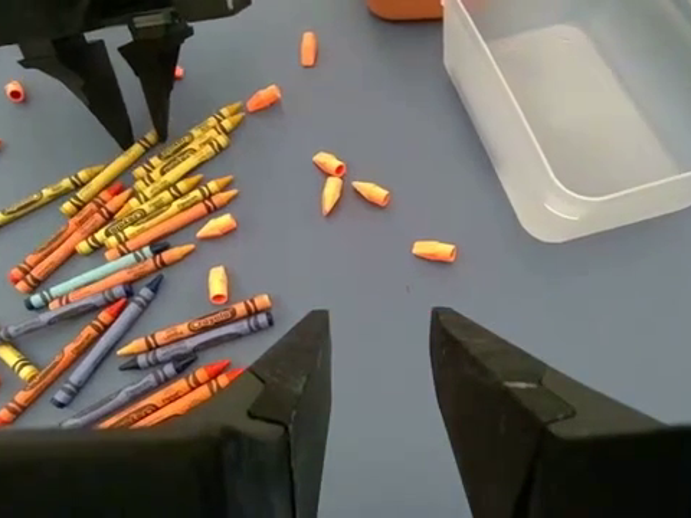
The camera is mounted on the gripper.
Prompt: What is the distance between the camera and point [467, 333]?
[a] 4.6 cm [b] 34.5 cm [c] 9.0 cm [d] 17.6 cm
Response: c

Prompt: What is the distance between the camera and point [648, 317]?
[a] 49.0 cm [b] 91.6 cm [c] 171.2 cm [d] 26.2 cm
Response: d

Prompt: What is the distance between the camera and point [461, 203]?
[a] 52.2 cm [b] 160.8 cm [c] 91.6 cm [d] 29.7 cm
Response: d

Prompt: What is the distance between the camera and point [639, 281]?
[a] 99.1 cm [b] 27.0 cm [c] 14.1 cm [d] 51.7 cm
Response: b

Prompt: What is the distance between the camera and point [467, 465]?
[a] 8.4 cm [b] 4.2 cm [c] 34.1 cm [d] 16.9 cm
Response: a

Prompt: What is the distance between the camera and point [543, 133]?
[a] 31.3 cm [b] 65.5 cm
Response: a

